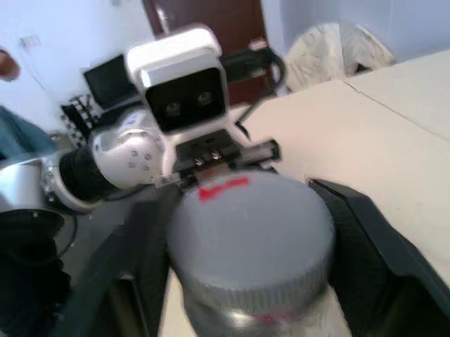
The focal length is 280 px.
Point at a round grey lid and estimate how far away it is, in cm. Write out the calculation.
Pixel: (250, 238)
Edges: (169, 229), (331, 251)
Span in pixels = sqrt((331 - 169)**2 + (251 - 229)**2) = 163 px
Actual span ~ 4.5 cm
Depth = focal length * actual span / span in pixels = 280 * 4.5 / 163 = 7.7 cm
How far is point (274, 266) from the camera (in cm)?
6.7
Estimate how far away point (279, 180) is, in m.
0.090
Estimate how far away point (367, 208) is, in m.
0.072
